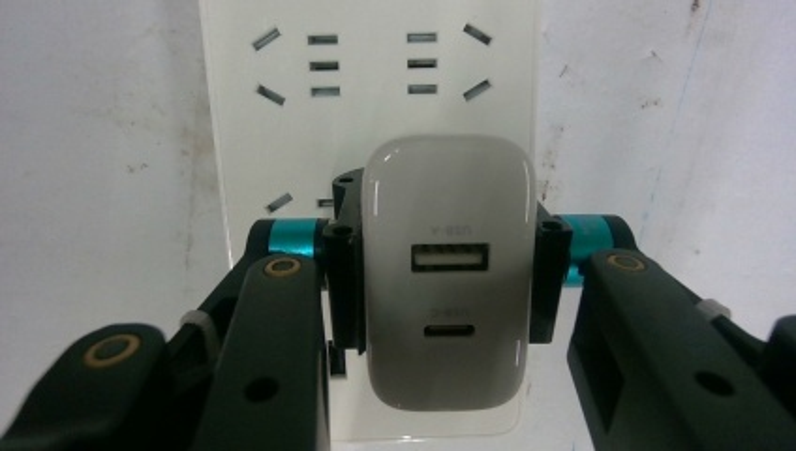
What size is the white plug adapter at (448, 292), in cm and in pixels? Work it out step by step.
Real size ≈ 5.9 cm
Endpoints: (448, 136), (448, 408)
Size in the image = 408 − 136 = 272 px
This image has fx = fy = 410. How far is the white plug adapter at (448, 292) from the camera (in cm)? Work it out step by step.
Distance from the camera = focal length × real size ÷ size in the image = 410 × 5.9 ÷ 272 = 8.9 cm
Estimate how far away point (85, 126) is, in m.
0.135
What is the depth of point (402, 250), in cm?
8.5
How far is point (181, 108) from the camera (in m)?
0.135
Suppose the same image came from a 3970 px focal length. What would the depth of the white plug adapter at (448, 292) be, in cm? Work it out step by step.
Distance from the camera = focal length × real size ÷ size in the image = 3970 × 5.9 ÷ 272 = 86.1 cm
